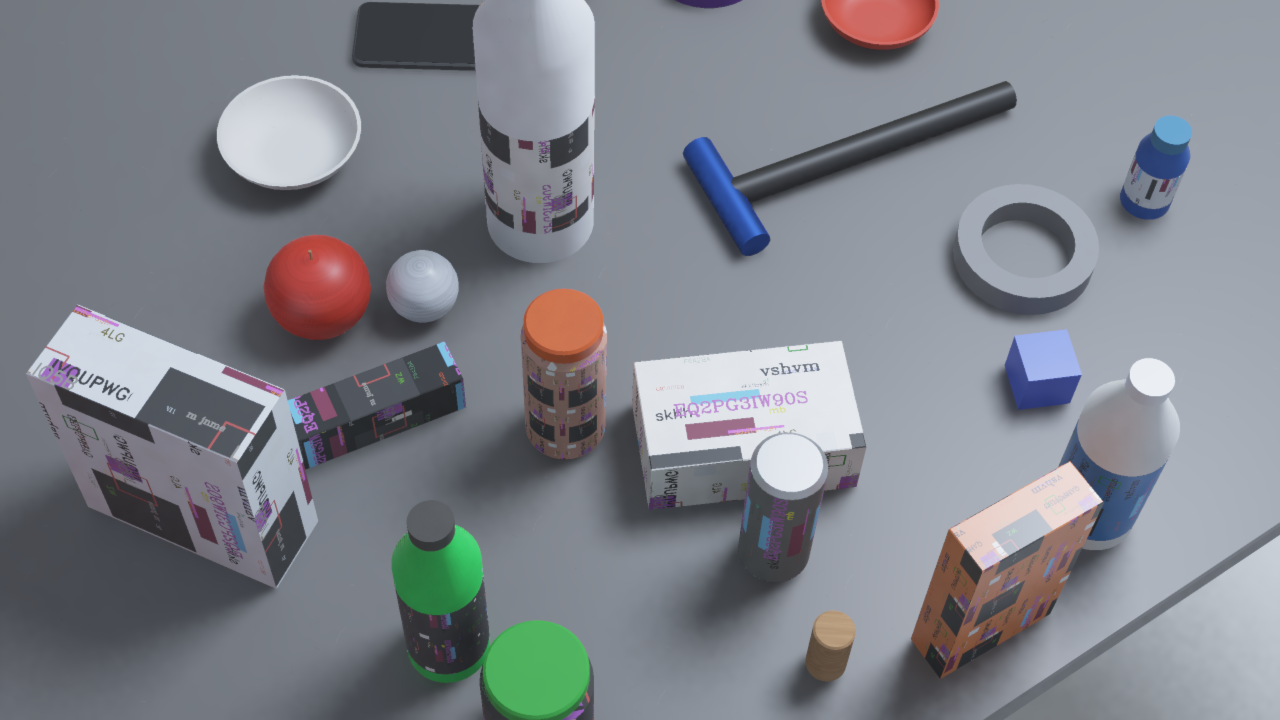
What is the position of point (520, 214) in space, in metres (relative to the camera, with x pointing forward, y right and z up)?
(1.479, -0.094, 0.114)

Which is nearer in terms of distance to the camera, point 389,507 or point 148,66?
point 389,507

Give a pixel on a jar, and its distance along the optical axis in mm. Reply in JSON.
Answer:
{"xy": [537, 675], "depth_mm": 1223}

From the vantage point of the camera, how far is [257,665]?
1.335 metres

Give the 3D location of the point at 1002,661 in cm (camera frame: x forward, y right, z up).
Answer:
(135.0, 26.0, -21.6)

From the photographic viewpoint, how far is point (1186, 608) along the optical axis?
2.272 m

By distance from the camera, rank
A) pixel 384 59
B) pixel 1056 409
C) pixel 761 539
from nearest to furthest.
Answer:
pixel 761 539 < pixel 1056 409 < pixel 384 59

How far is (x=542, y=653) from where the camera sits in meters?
1.231

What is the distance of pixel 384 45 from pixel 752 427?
0.517 metres

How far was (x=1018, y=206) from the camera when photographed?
155.0 centimetres

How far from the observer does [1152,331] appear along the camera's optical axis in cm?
150.8

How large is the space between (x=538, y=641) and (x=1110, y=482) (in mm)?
416

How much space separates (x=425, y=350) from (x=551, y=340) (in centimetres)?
15.7

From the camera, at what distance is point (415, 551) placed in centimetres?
120.3

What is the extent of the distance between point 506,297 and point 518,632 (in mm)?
357

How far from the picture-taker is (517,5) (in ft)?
4.308

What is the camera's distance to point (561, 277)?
4.997 feet

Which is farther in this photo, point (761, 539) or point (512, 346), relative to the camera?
point (512, 346)

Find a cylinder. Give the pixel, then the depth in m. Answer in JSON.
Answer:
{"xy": [830, 645], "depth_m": 1.291}
